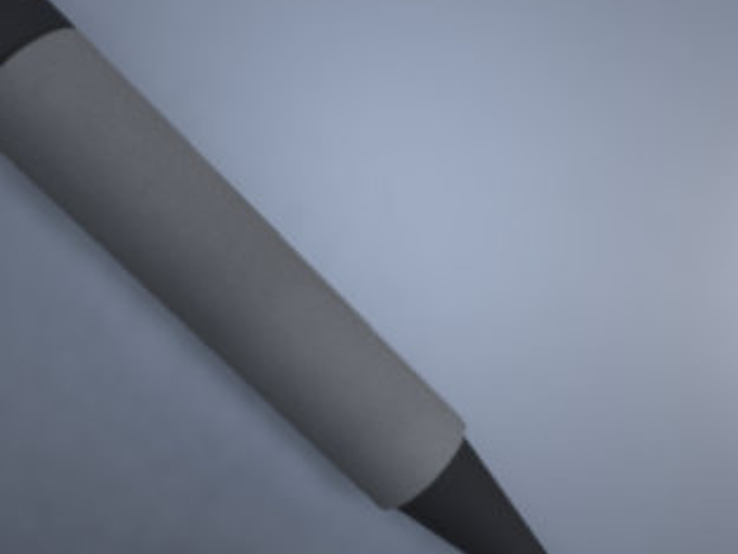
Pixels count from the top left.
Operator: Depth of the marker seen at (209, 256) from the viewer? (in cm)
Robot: Somewhere near 10.2 centimeters.
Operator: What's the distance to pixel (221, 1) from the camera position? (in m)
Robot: That's 0.120 meters.
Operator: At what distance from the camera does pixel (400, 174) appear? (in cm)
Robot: It's roughly 12.4 centimeters from the lens.
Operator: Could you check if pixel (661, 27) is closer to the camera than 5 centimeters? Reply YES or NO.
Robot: NO
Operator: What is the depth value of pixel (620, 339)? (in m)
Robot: Depth: 0.131 meters.
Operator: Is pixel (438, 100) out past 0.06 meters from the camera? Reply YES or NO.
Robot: YES
